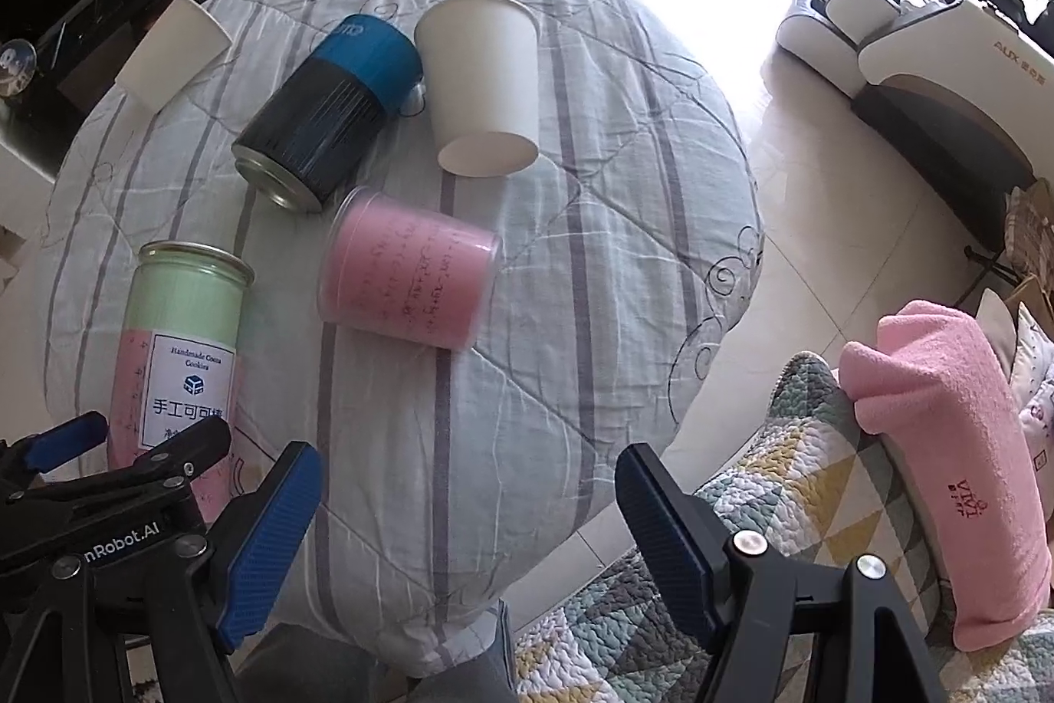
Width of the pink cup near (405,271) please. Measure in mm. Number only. 70
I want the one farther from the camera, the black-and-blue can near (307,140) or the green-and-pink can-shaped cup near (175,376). black-and-blue can
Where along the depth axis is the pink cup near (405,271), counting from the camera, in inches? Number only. 7.4
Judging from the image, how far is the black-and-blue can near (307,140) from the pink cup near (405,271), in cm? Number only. 9.8
